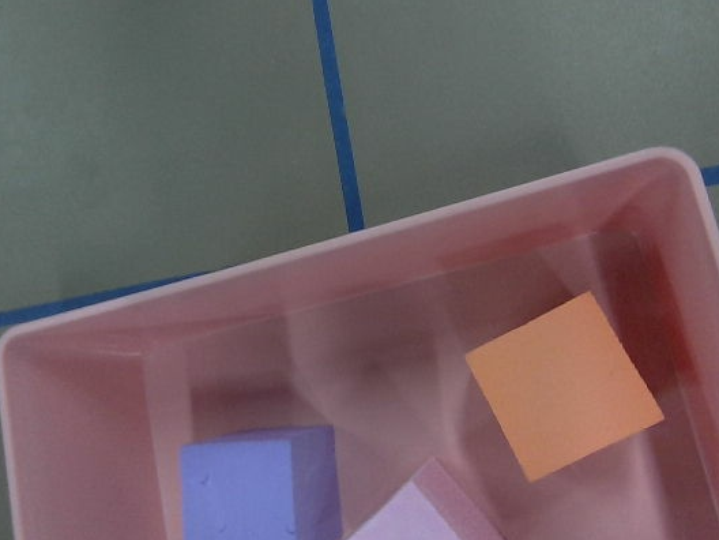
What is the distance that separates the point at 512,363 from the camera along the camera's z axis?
0.280m

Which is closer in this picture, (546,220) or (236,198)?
(546,220)

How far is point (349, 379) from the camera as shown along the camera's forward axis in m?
0.364

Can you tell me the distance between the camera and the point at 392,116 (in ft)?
1.233

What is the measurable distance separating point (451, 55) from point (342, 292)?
0.507 feet

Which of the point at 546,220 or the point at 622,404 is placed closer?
the point at 622,404

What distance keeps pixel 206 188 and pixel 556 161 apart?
217 mm

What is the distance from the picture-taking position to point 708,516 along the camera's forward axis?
303 millimetres

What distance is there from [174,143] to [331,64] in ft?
0.383

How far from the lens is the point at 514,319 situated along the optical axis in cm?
34.0

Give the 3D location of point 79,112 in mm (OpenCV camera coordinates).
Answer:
(-195, -110, 442)

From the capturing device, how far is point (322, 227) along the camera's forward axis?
0.381 metres

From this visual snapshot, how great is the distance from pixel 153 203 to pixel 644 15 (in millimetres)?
319

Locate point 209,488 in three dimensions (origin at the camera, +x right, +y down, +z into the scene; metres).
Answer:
(-0.074, 0.108, 0.314)

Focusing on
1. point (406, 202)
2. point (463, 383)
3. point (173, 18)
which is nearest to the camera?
point (463, 383)

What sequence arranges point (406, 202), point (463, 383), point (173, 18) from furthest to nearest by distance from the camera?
point (173, 18), point (406, 202), point (463, 383)

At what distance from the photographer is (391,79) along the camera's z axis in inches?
14.89

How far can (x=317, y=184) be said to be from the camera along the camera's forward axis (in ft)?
1.264

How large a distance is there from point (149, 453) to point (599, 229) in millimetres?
296

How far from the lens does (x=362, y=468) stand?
35.6cm

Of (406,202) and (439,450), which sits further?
(406,202)

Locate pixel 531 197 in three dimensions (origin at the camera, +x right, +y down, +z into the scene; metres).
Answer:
(0.069, -0.029, 0.249)

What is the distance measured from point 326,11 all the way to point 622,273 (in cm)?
24.0
